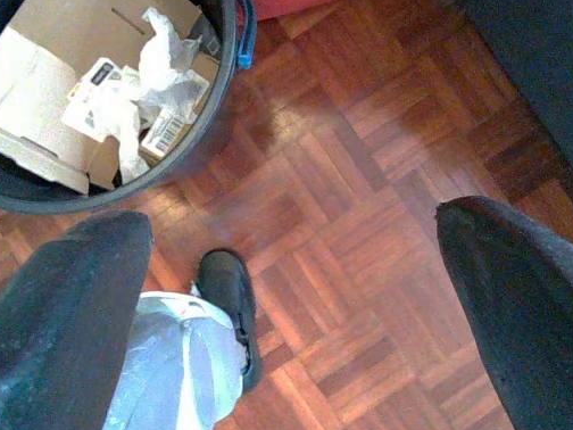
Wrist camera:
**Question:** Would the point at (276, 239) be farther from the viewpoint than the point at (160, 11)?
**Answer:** yep

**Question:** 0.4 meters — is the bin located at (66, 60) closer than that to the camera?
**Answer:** nope

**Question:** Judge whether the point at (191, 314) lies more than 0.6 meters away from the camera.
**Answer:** nope

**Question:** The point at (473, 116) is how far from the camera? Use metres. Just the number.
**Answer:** 0.640

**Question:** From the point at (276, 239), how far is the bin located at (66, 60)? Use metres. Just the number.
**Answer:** 0.348

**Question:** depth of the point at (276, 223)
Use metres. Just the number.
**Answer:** 0.653

